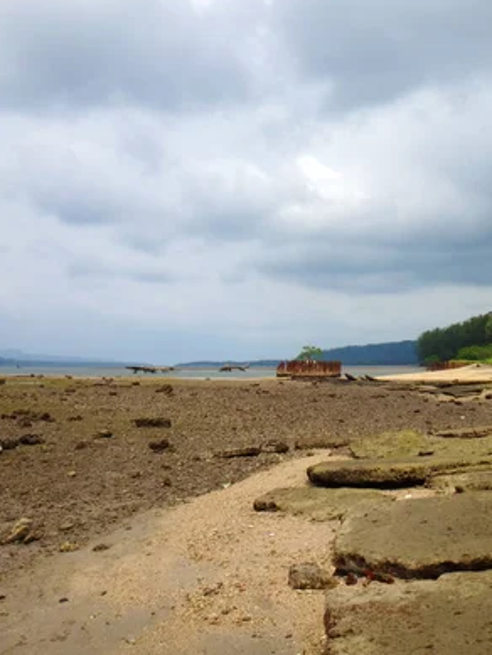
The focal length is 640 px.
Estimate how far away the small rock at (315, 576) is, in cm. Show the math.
Opposite edges: (287, 577), (335, 577)
Real size ~ 33.8 cm
Size in the image = 335 - 287 = 48 px
Depth = focal length * real size / size in the image = 640 * 33.8 / 48 = 450.7 cm
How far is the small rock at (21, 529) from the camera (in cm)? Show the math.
Opposite edges: (3, 538), (36, 538)
Real size ~ 34.1 cm
Size in the image = 36 - 3 = 33 px
Depth = focal length * real size / size in the image = 640 * 34.1 / 33 = 661.3 cm
